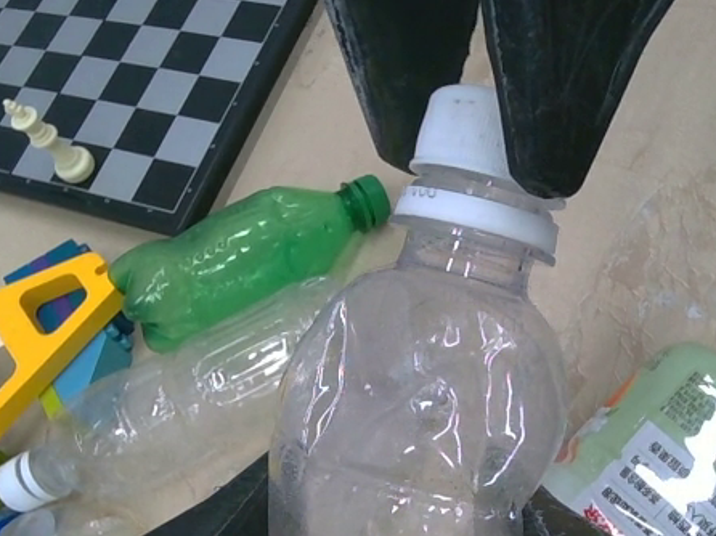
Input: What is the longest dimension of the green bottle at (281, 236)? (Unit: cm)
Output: Best guess, 15.8 cm.
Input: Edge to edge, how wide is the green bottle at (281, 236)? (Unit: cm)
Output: About 5.3 cm, judging by the image.
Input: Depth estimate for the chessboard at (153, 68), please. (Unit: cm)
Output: The camera is 44.6 cm from the chessboard at (153, 68).
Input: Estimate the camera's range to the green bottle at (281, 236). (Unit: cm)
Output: Somewhere near 34.3 cm.
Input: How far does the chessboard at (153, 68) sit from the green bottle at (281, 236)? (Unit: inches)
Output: 8.3 in
